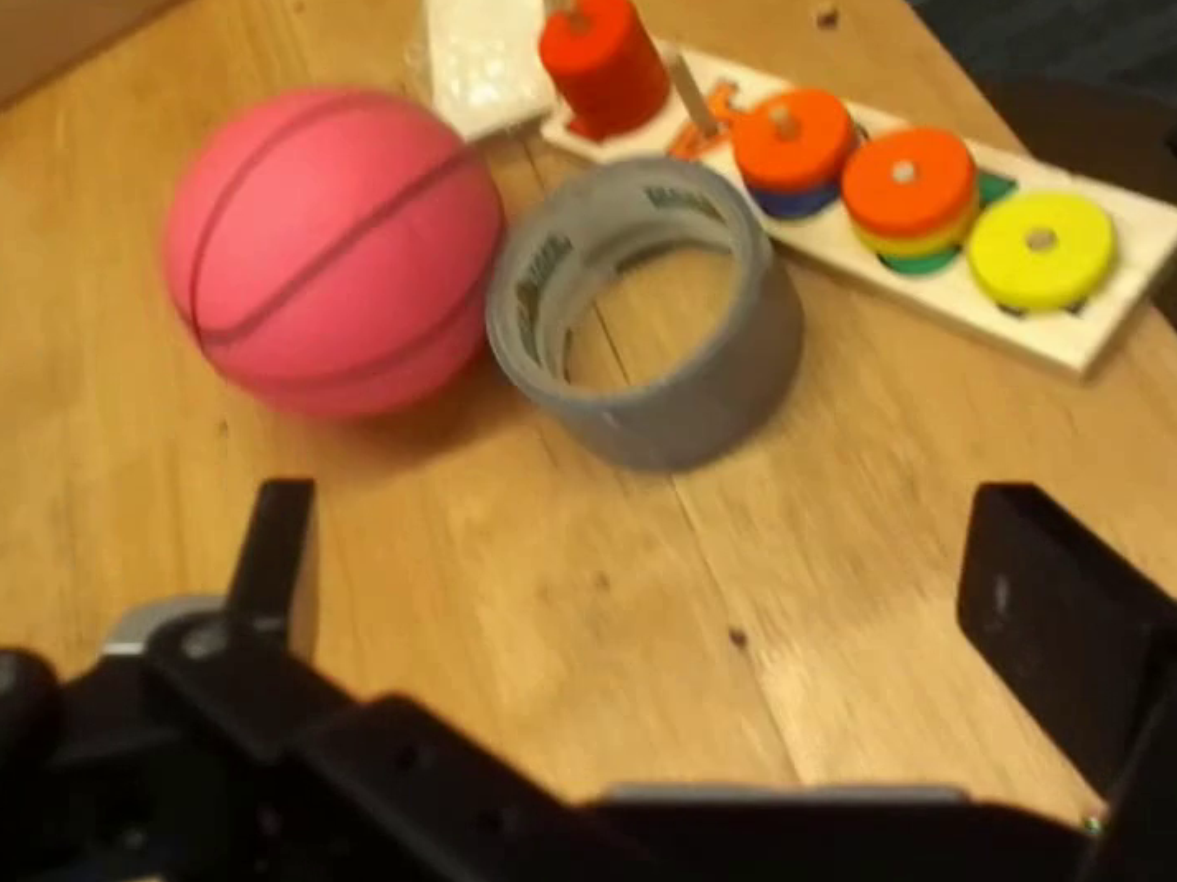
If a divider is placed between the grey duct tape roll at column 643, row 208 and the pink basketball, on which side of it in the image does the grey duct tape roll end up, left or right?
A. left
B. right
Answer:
B
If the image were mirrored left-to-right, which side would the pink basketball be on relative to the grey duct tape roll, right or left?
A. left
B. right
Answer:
B
